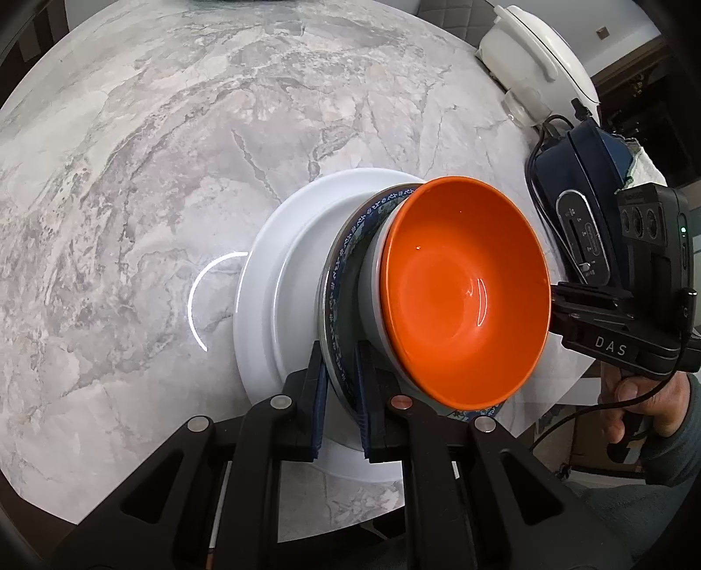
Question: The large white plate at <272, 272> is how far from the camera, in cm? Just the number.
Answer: 14.5

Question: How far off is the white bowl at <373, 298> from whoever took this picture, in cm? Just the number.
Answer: 10.5

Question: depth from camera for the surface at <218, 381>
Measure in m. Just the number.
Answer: 0.145

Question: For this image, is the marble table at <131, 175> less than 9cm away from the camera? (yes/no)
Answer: No.

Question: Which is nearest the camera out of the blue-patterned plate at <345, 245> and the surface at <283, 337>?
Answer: blue-patterned plate at <345, 245>

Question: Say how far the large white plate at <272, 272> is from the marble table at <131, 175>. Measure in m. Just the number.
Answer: 0.140

